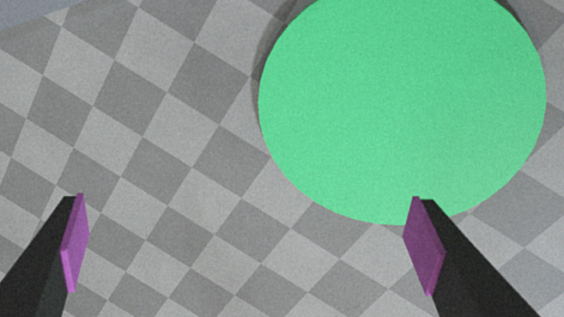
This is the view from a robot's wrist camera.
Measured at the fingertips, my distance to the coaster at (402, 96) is 7 cm.
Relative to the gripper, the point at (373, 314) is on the right.
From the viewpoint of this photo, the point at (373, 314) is 24 cm away.
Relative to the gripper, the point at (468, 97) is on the right.
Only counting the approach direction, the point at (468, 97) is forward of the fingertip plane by 4 cm.
